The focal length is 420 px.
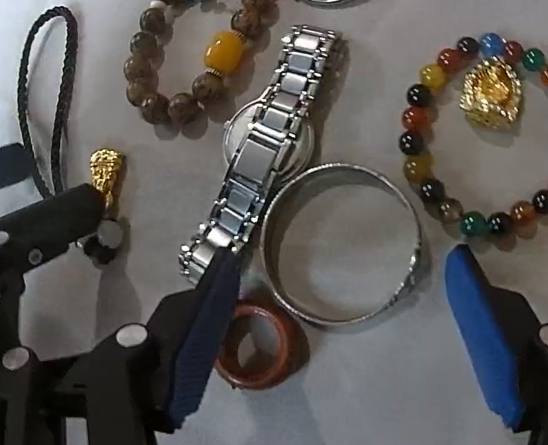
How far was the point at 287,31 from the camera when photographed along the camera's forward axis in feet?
0.470

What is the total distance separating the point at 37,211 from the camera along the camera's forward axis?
121mm

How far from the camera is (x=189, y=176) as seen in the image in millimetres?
146

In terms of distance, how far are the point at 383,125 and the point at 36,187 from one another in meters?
0.151

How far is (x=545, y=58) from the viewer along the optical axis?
10.9 centimetres

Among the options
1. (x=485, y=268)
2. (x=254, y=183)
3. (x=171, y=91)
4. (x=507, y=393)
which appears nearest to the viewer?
(x=507, y=393)

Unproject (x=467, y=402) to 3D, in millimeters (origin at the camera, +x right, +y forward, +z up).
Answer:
(55, 109, -57)

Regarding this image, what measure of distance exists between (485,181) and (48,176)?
0.175 meters

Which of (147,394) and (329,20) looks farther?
(329,20)

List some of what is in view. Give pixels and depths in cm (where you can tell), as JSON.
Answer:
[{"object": "silver bangle", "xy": [341, 243]}, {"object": "watch", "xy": [272, 129], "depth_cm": 13.2}]

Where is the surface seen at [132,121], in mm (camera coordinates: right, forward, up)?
(-58, 158, 38)

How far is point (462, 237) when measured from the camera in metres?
0.116

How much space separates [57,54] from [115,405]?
0.595 ft

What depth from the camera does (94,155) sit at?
158 millimetres

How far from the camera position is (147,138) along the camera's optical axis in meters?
0.154

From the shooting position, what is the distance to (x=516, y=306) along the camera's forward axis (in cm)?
7.9

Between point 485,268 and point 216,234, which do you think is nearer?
point 485,268

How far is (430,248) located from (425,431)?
0.058 metres
